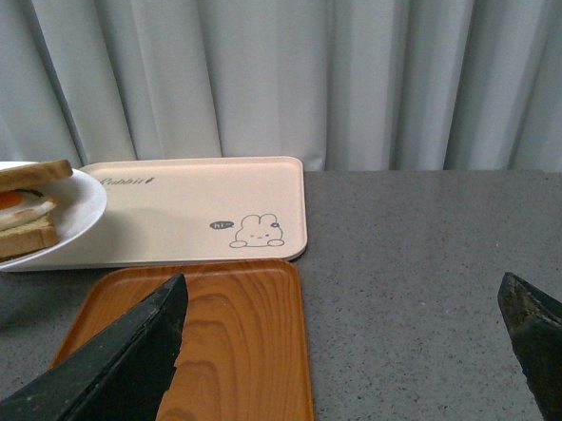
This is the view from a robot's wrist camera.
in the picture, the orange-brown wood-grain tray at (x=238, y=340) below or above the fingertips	below
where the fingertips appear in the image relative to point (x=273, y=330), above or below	above
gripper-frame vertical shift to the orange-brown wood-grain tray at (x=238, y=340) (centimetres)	22.1 down
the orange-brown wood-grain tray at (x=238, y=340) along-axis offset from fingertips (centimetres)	16.0
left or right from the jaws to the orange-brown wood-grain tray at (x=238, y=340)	left
